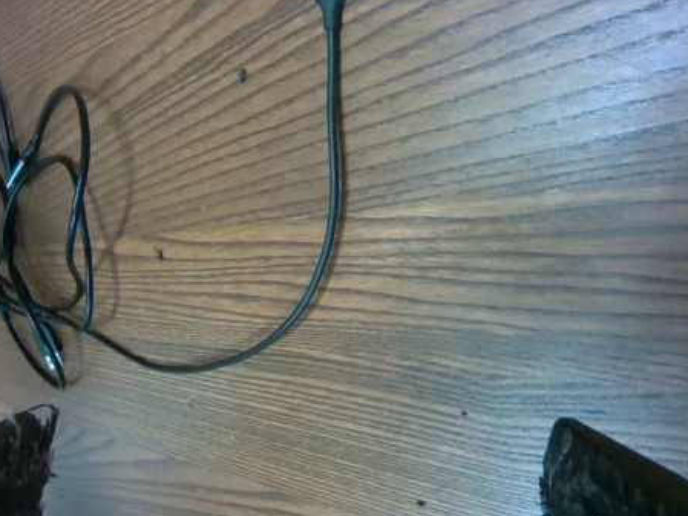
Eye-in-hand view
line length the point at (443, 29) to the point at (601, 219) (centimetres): 9.1
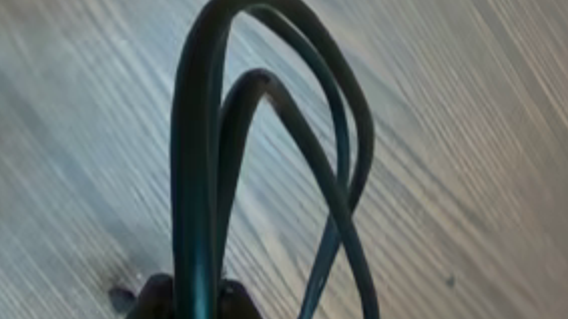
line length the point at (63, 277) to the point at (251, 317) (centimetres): 31.9
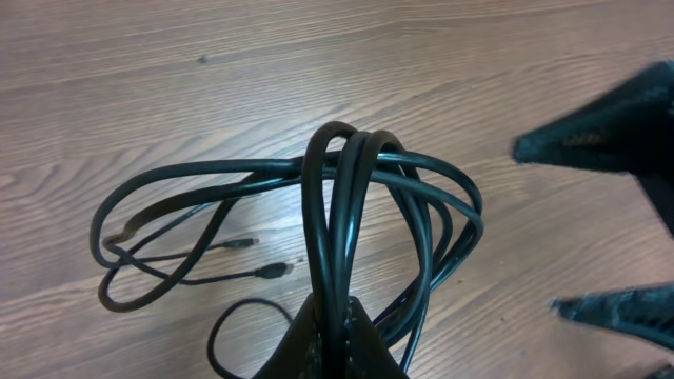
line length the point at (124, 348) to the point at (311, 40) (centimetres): 41.2
